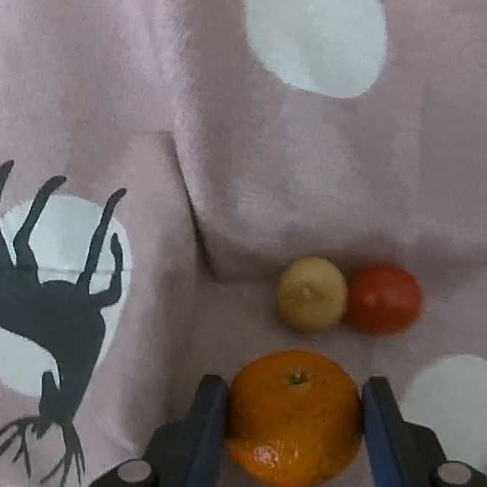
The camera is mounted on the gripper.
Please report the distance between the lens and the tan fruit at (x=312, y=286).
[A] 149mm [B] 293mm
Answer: A
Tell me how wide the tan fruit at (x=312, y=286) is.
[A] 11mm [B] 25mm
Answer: B
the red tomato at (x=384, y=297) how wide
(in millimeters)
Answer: 28mm.
